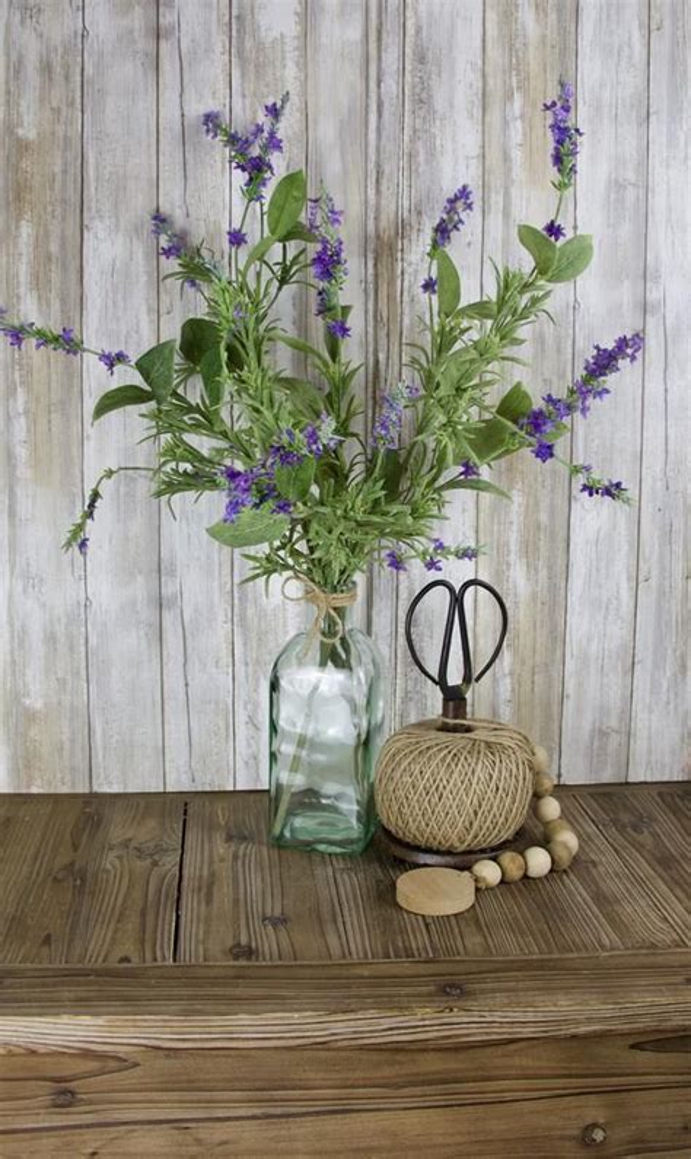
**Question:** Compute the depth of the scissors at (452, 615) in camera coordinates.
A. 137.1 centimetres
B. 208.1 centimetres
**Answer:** A

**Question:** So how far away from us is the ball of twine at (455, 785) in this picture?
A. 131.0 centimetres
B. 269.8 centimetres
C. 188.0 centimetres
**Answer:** A

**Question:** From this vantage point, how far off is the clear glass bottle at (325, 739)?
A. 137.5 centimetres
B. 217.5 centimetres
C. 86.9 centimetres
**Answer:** A

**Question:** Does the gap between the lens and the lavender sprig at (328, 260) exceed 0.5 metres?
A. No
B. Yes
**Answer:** B

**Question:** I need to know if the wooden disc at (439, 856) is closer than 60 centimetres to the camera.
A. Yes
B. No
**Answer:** B

